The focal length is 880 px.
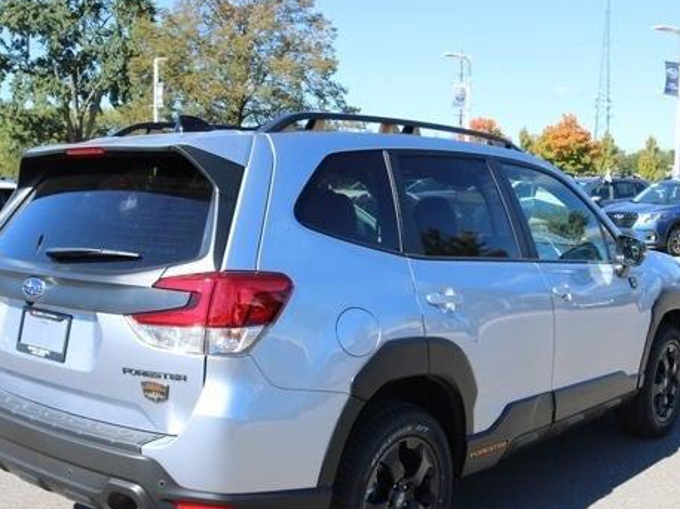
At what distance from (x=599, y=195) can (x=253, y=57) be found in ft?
59.3

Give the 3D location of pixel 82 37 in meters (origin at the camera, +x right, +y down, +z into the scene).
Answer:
(-14.63, -12.29, 50.37)

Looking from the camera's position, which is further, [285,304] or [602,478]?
[602,478]

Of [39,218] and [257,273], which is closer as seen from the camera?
[257,273]

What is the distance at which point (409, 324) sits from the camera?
3.33m

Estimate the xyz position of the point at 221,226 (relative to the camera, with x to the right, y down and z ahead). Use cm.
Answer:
(-40, -10, 299)

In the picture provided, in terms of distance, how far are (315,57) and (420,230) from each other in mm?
34729

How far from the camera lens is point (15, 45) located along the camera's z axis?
5067 centimetres

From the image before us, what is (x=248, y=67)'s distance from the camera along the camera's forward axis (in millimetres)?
36693

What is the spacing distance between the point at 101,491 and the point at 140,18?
45924 mm

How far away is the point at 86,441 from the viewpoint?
10.0 feet

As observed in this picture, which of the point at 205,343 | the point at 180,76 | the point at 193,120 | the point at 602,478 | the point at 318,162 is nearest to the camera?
the point at 205,343

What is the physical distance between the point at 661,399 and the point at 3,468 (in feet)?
12.9

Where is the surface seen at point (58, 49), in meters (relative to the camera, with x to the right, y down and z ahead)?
(-15.94, -11.59, 50.23)

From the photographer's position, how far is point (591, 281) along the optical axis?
4.53 meters

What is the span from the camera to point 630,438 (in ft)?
18.1

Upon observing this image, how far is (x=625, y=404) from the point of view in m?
5.29

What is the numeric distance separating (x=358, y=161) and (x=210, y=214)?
2.49ft

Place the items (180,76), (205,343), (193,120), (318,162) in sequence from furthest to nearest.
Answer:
(180,76), (193,120), (318,162), (205,343)

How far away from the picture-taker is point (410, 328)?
3329 mm

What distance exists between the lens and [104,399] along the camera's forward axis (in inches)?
121

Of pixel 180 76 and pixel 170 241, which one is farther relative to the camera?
pixel 180 76

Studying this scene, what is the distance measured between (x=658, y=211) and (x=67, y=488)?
17.3m
